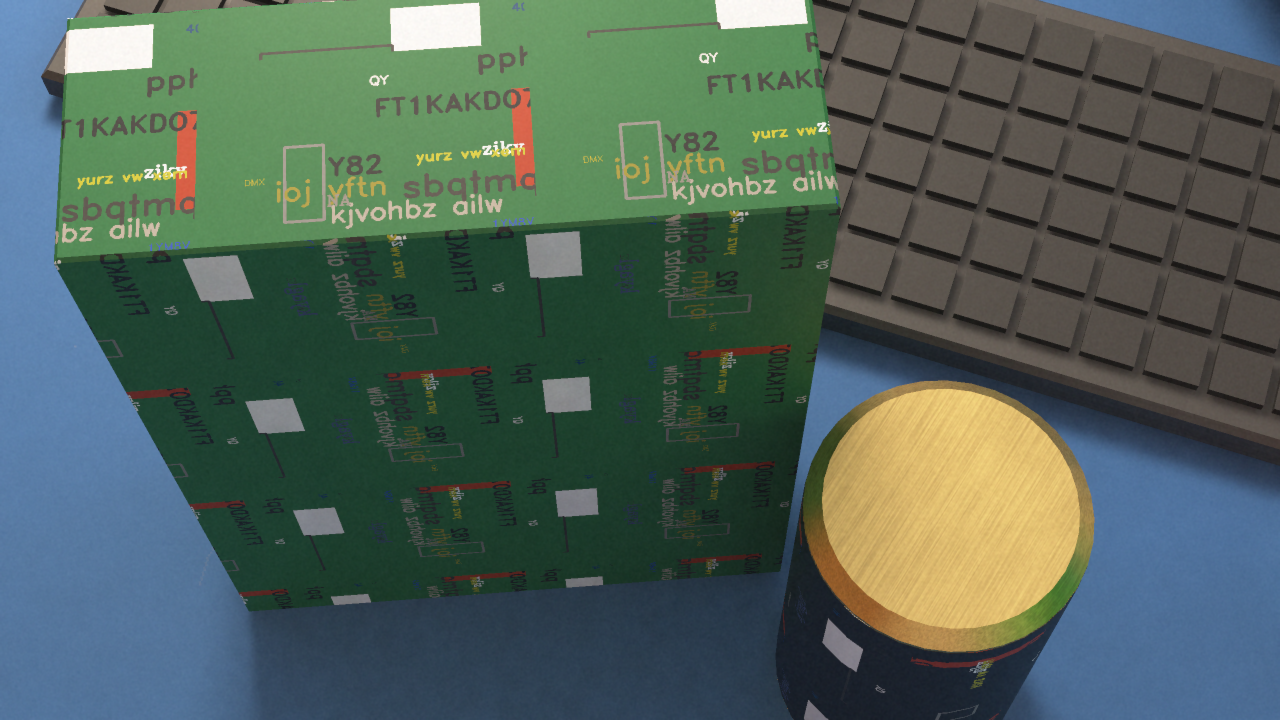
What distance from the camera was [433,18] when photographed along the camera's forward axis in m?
0.409

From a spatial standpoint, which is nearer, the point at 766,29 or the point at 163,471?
the point at 766,29

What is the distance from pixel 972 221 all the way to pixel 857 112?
50mm

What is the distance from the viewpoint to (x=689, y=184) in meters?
0.392

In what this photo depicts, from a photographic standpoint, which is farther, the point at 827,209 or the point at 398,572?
the point at 398,572

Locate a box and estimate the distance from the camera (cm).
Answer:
[459, 281], 40.5 cm

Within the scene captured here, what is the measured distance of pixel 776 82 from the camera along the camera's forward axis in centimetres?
40.2

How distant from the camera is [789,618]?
511 millimetres

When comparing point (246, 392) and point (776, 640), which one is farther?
point (776, 640)

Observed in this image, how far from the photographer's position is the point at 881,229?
1.989 feet

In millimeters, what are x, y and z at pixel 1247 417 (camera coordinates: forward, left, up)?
(582, -175, -17)

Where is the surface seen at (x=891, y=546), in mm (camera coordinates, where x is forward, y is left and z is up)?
(451, -56, -42)

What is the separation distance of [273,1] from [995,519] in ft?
1.025

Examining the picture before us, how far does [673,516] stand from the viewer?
531 millimetres

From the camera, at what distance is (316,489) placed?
496mm

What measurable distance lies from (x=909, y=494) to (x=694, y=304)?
73 millimetres

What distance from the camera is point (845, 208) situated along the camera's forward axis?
61.3cm

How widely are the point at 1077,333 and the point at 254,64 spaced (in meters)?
0.285
